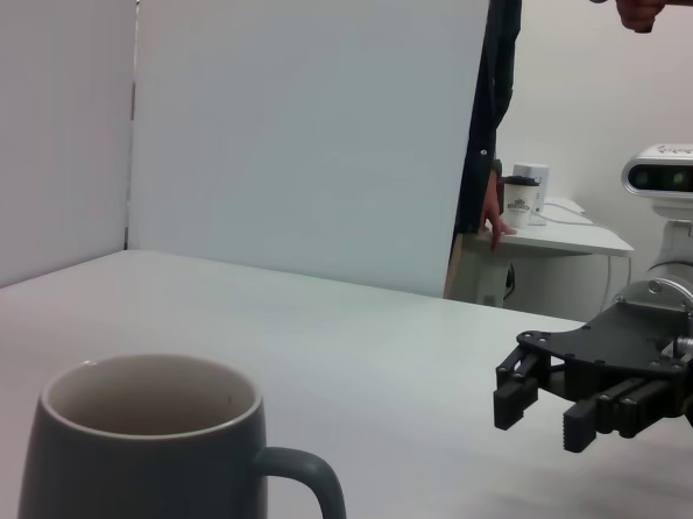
### Is pixel column 296, row 129 at less than 0.4 meters from the camera? (Y/N)
N.

### Tell me how far into the scene pixel column 554, row 299 sits, measured from the camera. Measure in metres.
I'd say 1.79 meters.

### Checking: how far is pixel column 94, row 11 from my camera right now in metres?
0.73 meters, roughly.

